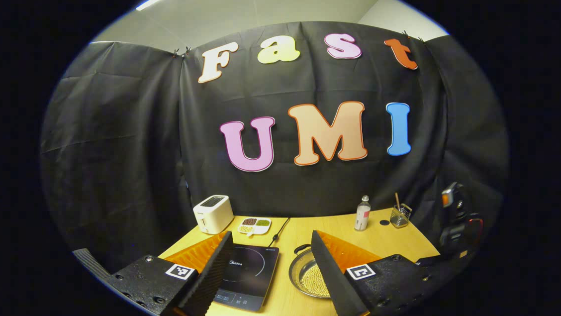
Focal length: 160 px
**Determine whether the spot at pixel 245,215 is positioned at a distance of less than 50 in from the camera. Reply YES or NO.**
YES.

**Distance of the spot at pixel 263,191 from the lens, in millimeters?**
786 mm.

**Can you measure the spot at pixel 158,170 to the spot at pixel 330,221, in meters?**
0.988 m.

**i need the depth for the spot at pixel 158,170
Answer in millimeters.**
720 mm.

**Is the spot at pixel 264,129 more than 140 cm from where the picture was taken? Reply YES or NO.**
NO.

